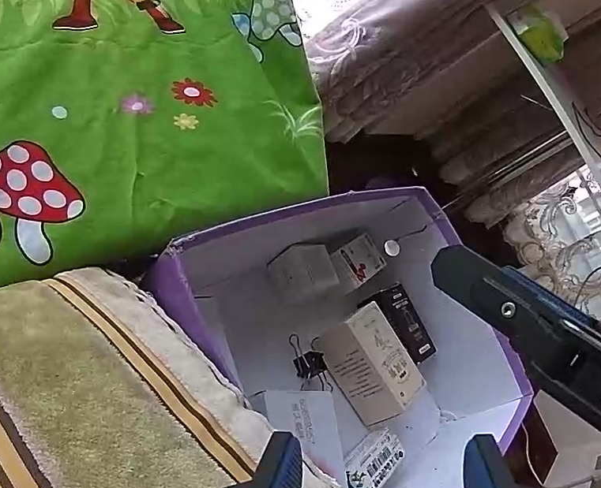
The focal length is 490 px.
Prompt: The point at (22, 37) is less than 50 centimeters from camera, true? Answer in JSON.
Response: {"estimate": true}

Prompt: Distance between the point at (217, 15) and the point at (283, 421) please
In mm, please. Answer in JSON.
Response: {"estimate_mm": 339}

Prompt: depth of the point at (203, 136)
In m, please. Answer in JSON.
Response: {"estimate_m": 0.327}

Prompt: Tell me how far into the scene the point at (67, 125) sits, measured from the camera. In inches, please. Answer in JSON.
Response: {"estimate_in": 10.3}

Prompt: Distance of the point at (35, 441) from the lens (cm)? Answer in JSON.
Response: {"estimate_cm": 11.5}

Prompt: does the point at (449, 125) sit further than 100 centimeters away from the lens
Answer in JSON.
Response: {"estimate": true}

